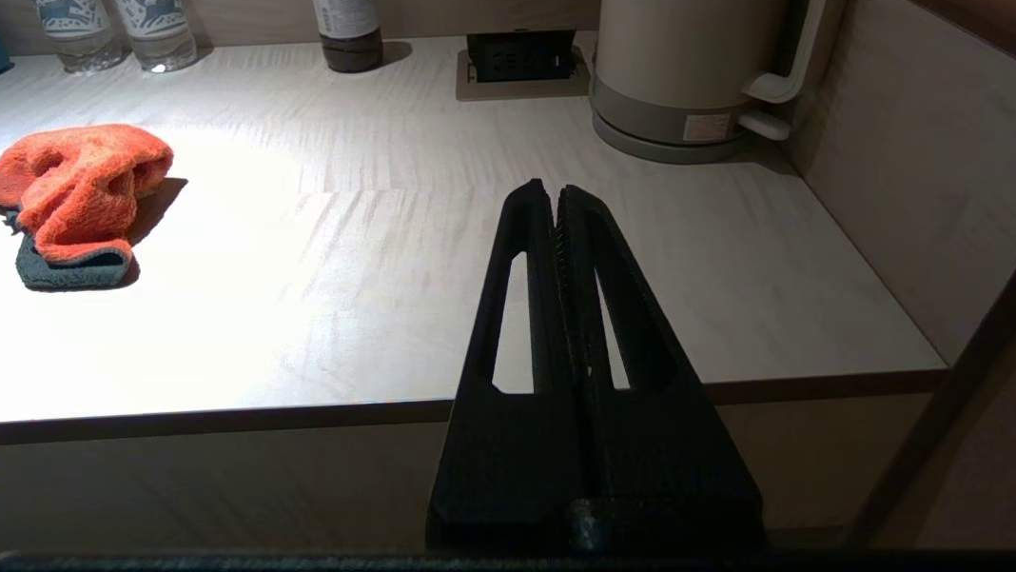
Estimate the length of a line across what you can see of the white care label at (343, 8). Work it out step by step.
True size ≈ 5.9 cm
Edges: (316, 13), (373, 4)
Size in the image = √((373 - 316)² + (13 - 4)²) = 58 px
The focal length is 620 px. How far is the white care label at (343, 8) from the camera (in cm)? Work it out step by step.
Depth = focal length × true size / size in the image = 620 × 5.9 / 58 = 63.1 cm
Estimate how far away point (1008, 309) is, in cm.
30.0
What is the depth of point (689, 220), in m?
0.443
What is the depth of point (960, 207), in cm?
32.2
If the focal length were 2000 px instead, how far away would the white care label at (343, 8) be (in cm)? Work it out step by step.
Depth = focal length × true size / size in the image = 2000 × 5.9 / 58 = 203.4 cm
